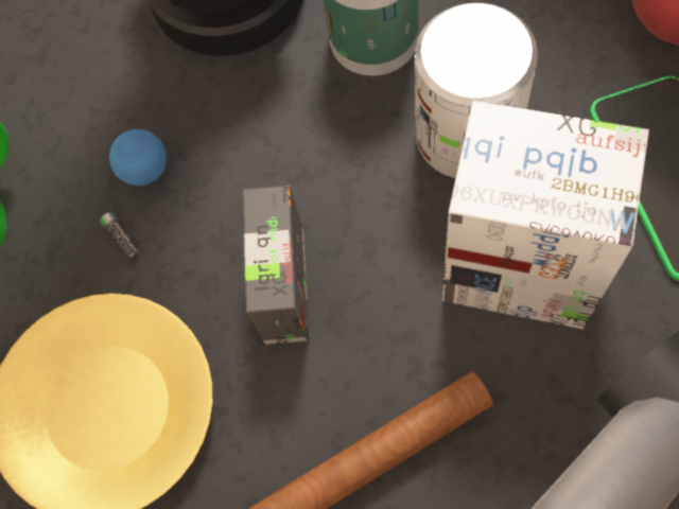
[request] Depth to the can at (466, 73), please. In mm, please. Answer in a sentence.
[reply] The camera sees the can at (466, 73) at a depth of 545 millimeters.
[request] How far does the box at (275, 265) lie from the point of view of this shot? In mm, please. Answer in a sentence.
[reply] Measured from the camera, the box at (275, 265) is 551 millimeters away.
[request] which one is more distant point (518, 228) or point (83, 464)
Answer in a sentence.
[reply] In terms of distance to the camera, between point (518, 228) and point (83, 464) the larger belongs to point (83, 464).
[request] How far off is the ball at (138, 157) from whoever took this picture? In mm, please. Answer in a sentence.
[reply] The photo places the ball at (138, 157) at a depth of 627 millimeters.
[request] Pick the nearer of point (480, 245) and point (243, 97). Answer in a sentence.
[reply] In this photo, of point (480, 245) and point (243, 97), the one closer to the camera is point (480, 245).
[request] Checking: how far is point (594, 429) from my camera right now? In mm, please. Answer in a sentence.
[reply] The photo places point (594, 429) at a depth of 572 millimeters.
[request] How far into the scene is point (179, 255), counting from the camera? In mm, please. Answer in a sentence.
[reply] The z-distance from the camera to point (179, 255) is 639 millimeters.
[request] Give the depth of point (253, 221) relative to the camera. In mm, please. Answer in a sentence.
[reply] The z-distance from the camera to point (253, 221) is 562 millimeters.
